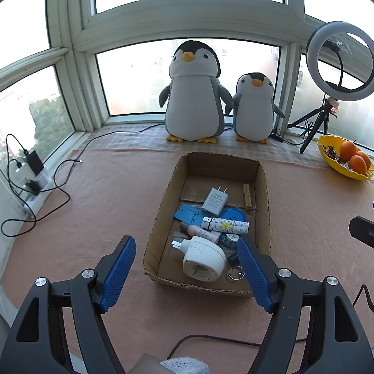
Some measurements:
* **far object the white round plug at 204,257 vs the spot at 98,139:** spot at 98,139
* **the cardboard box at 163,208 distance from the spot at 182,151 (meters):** 0.243
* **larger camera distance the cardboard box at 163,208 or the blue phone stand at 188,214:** blue phone stand
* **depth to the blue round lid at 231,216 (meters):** 0.313
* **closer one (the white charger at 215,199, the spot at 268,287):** spot at 268,287
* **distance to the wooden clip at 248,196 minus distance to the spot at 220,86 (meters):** -0.092
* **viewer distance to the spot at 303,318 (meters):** 0.181
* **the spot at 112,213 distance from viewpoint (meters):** 0.351
